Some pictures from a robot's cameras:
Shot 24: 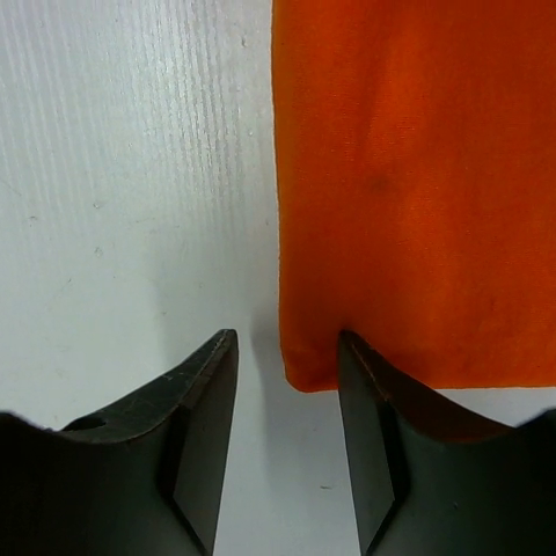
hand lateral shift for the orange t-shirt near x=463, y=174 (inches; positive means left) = -2.1
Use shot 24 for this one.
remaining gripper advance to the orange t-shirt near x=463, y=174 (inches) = 1.2
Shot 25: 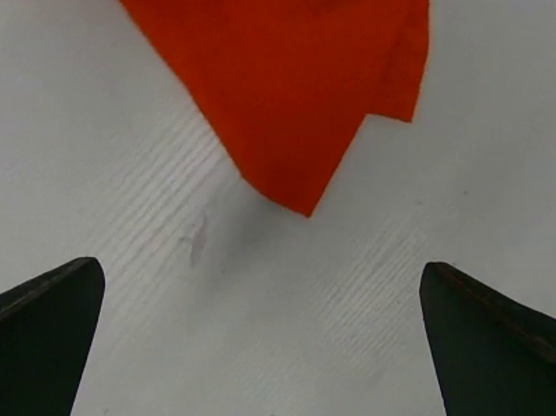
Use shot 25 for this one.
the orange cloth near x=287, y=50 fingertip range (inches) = 6.2
